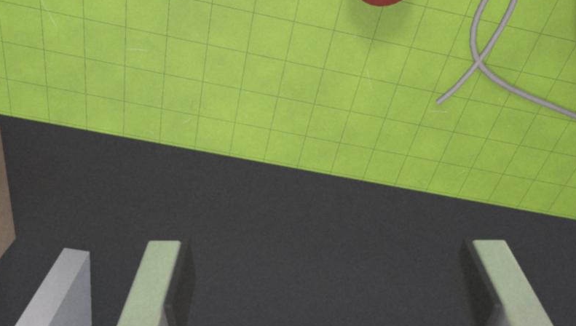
[request] Check: the spot at pixel (x=537, y=170) nearer than 20 centimeters to camera?
[reply] no
[request] Could you estimate how far the spot at pixel (x=317, y=292) is from the camera (centimeters)?
[reply] 160.6
[request] How far back from the lens is the spot at pixel (x=167, y=161) (centimeters)?
[reply] 131.5
[request] How far is the spot at pixel (x=167, y=161) located from the spot at pixel (x=164, y=33) (centimeters)?
[reply] 95.6
